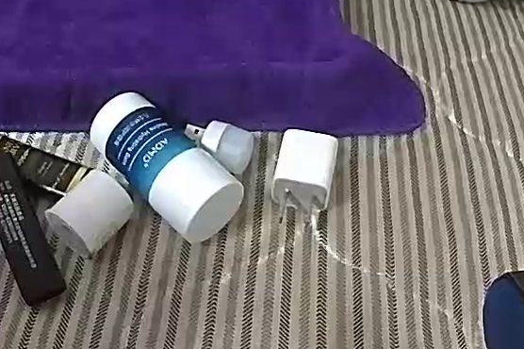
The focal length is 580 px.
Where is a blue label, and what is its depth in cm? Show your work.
Location: (144, 141)
Opposite edges: (122, 171), (168, 122)
Size in the image = √((168 - 122)² + (171 - 122)²) = 67 px
Real size ≈ 3.2 cm
Depth = focal length × real size / size in the image = 580 × 3.2 / 67 = 27.7 cm
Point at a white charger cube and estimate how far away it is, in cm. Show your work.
Location: (307, 155)
Opposite edges: (297, 207), (312, 132)
Size in the image = √((312 - 297)² + (207 - 132)²) = 76 px
Real size ≈ 3.7 cm
Depth = focal length × real size / size in the image = 580 × 3.7 / 76 = 28.2 cm
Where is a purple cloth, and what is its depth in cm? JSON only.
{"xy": [8, 14], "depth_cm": 37.1}
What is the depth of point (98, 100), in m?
0.294
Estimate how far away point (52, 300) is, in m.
0.243
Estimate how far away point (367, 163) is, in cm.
29.6
